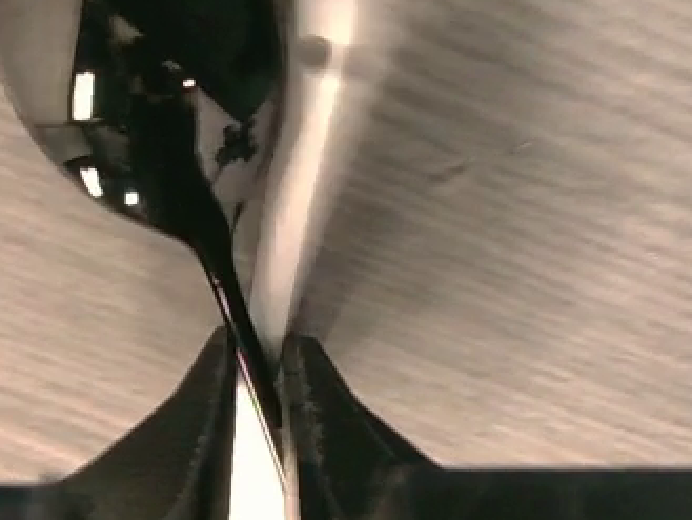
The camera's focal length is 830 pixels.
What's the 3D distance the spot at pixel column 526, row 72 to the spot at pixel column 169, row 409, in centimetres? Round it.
7
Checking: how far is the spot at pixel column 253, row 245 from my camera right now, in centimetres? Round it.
14
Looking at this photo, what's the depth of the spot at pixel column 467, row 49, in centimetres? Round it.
13
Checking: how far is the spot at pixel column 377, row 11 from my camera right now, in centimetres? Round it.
12
